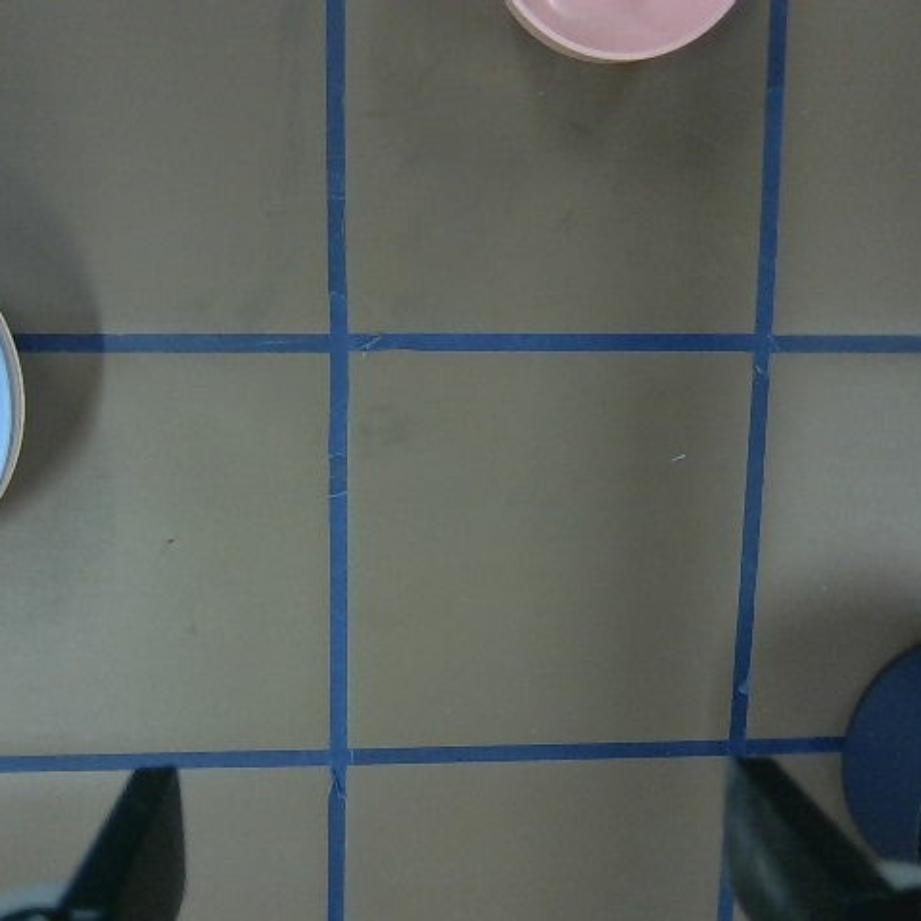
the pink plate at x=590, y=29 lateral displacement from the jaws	right by 9 cm
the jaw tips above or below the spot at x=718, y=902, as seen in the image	above
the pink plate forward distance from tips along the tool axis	32 cm
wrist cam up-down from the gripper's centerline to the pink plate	up by 25 cm
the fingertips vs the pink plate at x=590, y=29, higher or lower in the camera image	lower
